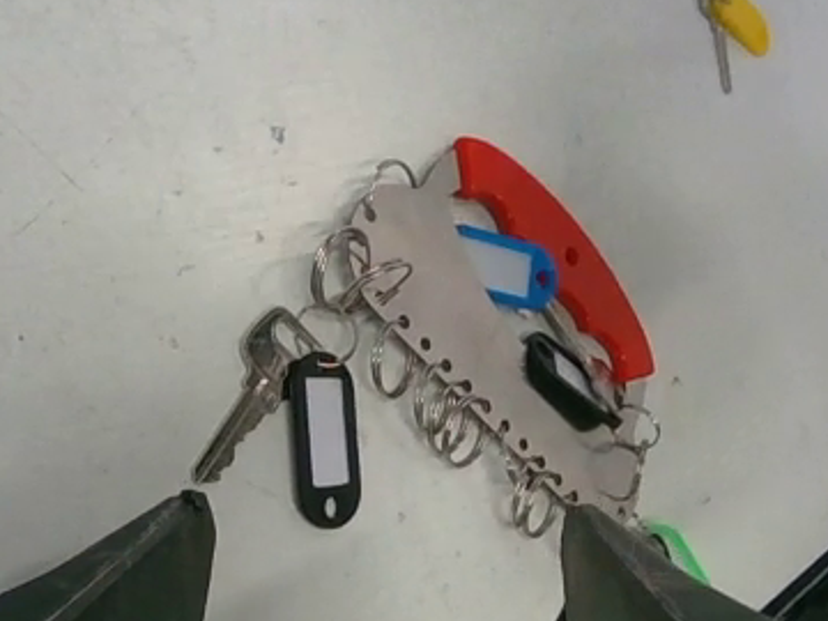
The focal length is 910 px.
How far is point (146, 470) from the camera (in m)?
0.217
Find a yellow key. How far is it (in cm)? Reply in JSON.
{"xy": [725, 3], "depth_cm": 40.0}
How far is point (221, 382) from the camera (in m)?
0.233
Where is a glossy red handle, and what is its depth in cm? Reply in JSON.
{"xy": [520, 203], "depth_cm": 30.1}
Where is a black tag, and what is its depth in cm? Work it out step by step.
Location: (320, 387)
Edges: (316, 352), (331, 527)
Span in pixels = sqrt((331 - 316)^2 + (527 - 352)^2) = 176 px
Actual span ≈ 4.8 cm
Distance = focal length * actual span / span in pixels = 910 * 4.8 / 176 = 24.8 cm
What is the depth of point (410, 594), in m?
0.264
